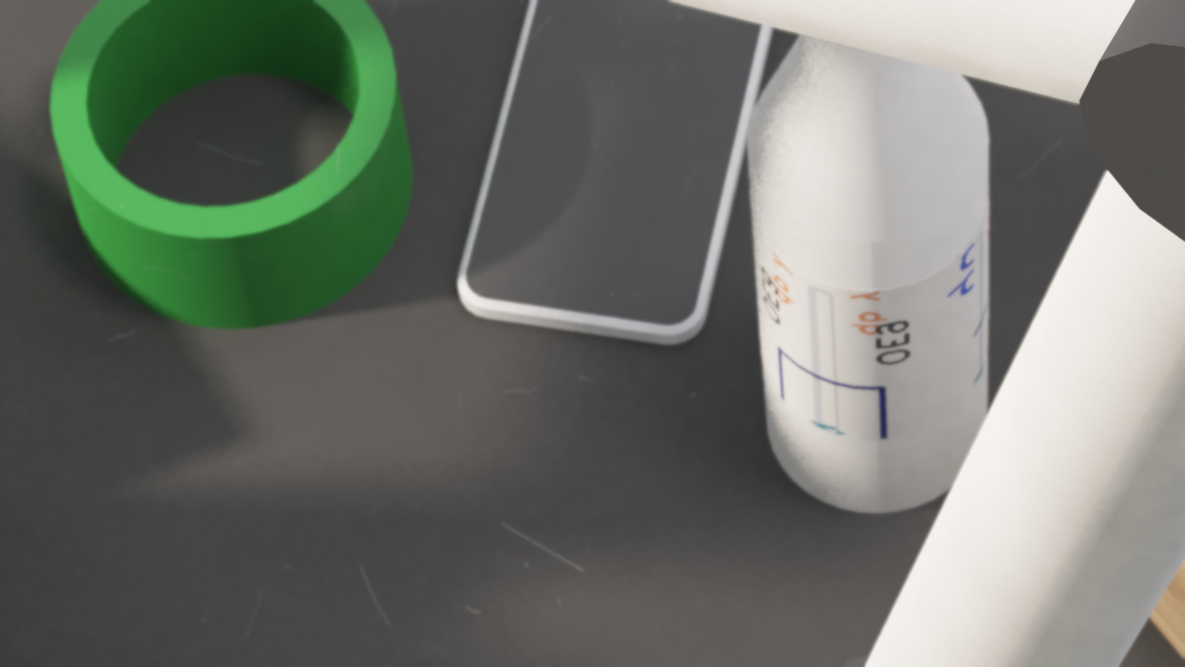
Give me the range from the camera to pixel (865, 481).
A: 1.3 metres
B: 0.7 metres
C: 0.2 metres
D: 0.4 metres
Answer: A
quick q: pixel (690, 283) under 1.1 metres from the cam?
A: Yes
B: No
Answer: B
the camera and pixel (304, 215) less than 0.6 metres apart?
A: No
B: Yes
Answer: A
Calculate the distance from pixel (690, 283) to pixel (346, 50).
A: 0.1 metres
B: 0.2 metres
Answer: A
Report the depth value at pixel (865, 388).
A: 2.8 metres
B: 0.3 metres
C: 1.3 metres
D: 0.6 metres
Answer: C
